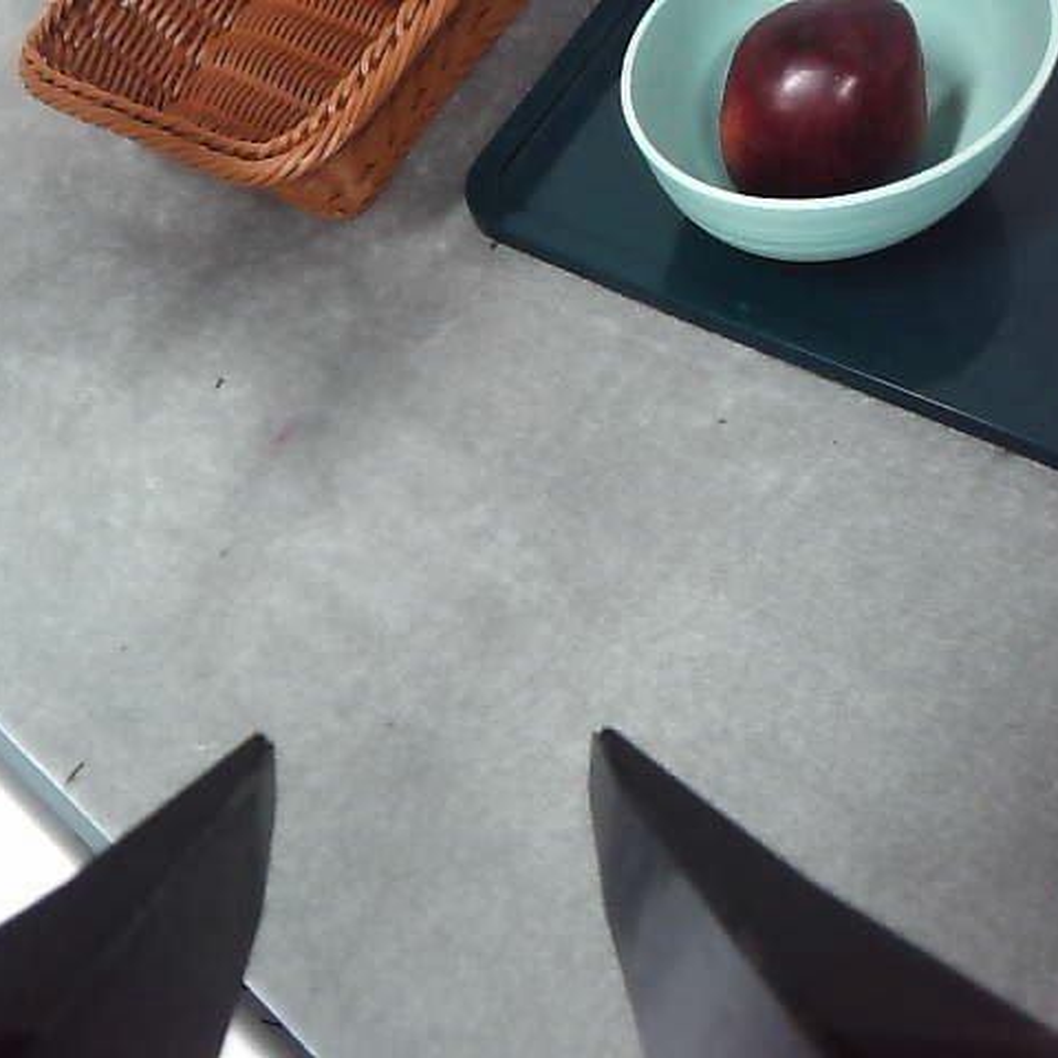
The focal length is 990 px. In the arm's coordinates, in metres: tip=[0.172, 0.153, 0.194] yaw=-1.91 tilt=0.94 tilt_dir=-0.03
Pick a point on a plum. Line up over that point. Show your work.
Plum: pixel (823, 93)
Spot straight below the gripper: (671, 937)
Offset right in the picture: about 0.078 m
Offset up in the picture: about 0.218 m
Picture right, in the arm's axes = (cos(yaw), sin(yaw)) = (cos(-1.91), sin(-1.91)) = (-0.333, -0.943)
Picture up, in the arm's axes = (-sin(yaw), cos(yaw)) = (0.943, -0.333)
Move = offset right * picture right + offset up * picture up = 0.078 * (-0.333, -0.943) + 0.218 * (0.943, -0.333) = (0.180, -0.146) m
Target = tip + move = (0.172, 0.153) + (0.180, -0.146) = (0.352, 0.007) m
Length of the move = sqrt(0.180^2 + (-0.146)^2) = 0.232 m
Lined up before the move (within 0.02 m)? 0.232 >= 0.02, so no
